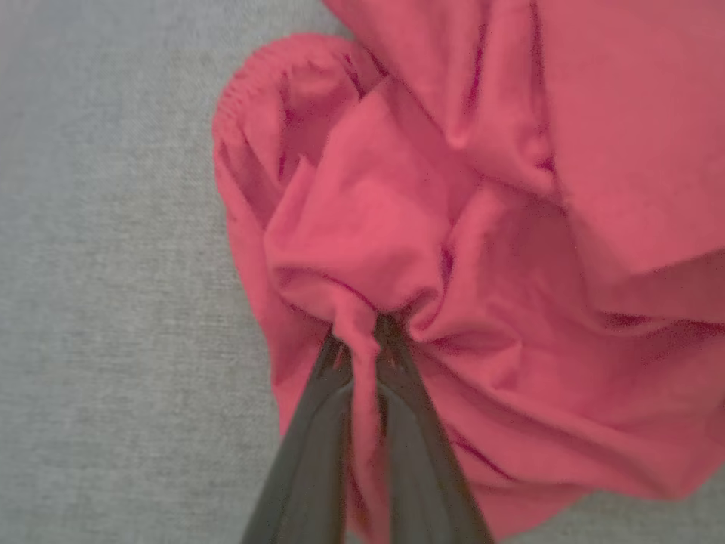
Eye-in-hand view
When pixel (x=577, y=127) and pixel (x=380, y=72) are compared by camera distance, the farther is pixel (x=380, y=72).
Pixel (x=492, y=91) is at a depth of 0.08 m.
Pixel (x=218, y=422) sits 0.10 m from the camera.
